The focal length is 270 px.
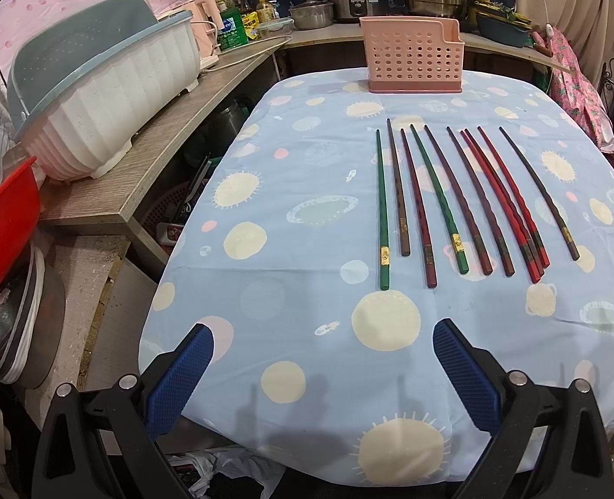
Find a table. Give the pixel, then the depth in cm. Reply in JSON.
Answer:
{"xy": [277, 222], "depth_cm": 28.3}

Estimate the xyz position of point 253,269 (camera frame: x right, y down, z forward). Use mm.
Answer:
(-51, 19, 255)

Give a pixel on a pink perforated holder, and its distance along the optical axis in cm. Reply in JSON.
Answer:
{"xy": [412, 55], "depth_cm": 34.9}

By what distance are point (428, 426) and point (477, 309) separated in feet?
0.329

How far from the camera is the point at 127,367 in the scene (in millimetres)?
321

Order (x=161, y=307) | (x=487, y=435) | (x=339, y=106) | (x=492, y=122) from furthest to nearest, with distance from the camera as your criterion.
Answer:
1. (x=339, y=106)
2. (x=492, y=122)
3. (x=161, y=307)
4. (x=487, y=435)

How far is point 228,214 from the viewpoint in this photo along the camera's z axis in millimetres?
308

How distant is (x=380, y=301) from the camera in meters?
0.210

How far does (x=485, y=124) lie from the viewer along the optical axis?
31.5 centimetres

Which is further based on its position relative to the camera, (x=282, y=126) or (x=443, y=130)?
(x=282, y=126)

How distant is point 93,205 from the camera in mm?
292

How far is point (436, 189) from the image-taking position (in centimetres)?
25.9

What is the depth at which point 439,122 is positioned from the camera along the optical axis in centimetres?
33.3

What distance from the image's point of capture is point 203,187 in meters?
0.695

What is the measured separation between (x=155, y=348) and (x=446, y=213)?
0.318 m

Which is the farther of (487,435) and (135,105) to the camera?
(135,105)

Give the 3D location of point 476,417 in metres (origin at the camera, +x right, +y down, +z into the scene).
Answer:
(0.055, 0.056, 0.063)

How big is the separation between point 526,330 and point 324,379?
0.170 m

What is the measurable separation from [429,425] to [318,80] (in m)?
0.619
